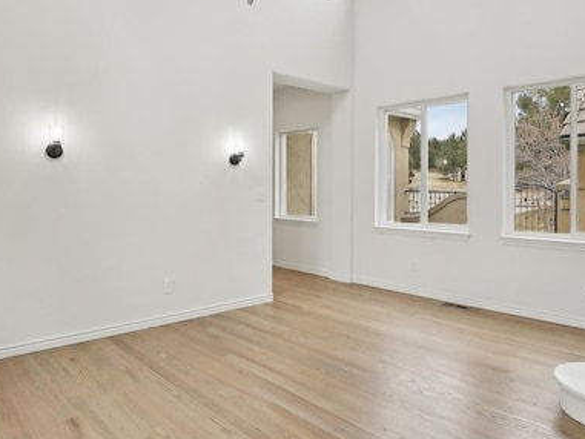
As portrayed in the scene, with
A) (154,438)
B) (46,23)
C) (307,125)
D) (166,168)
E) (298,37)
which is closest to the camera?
(154,438)

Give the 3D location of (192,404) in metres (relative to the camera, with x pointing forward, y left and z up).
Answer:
(2.83, 0.62, -1.13)

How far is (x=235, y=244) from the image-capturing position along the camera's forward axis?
4949 millimetres

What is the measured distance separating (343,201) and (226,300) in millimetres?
2328

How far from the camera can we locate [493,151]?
5.01 meters

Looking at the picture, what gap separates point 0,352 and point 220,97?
118 inches

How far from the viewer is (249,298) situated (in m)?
5.11

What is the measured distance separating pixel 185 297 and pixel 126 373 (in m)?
1.35

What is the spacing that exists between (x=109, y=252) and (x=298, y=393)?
6.93 ft

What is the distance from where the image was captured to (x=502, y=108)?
491cm

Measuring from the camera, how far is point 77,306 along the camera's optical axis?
385 cm

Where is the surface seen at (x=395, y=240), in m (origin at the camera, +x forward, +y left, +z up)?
(5.90, -1.30, -0.25)

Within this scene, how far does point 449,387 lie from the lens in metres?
3.14

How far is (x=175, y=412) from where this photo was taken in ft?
8.96

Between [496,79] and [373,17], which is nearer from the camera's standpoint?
[496,79]

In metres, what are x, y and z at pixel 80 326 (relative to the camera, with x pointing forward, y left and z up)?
(3.88, 1.82, -0.91)

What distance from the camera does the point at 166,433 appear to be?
8.20ft

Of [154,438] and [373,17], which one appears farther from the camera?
[373,17]

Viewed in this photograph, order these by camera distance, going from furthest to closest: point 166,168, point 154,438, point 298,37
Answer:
point 298,37 → point 166,168 → point 154,438

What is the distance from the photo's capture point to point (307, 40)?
5.52 m

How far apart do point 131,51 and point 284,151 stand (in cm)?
382

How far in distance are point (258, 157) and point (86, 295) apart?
2283 millimetres

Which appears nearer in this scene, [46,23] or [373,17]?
[46,23]
